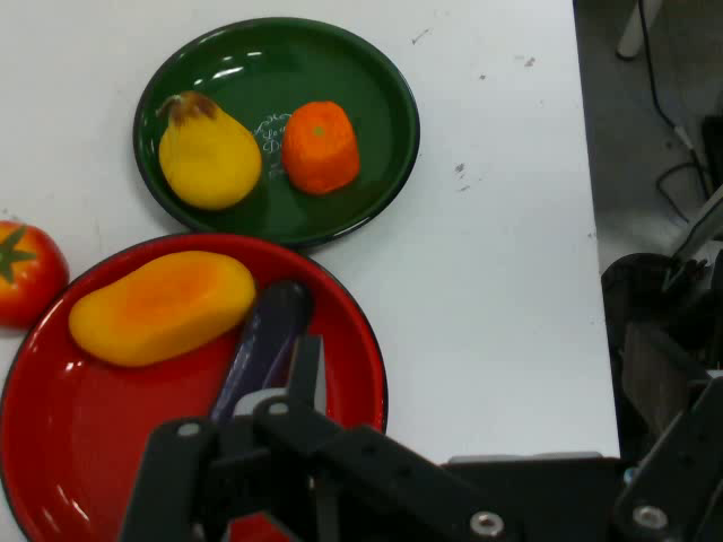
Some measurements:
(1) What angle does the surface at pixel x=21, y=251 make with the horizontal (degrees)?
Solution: 23°.
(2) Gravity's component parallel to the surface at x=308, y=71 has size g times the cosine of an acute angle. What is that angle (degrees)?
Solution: 74°.
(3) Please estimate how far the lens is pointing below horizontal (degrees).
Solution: 64°.
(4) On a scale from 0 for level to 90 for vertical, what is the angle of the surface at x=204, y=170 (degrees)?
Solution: 51°.
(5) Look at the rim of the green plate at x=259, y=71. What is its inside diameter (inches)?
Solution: 8.4 in.
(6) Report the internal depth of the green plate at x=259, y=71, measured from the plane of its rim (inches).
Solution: 1.2 in.
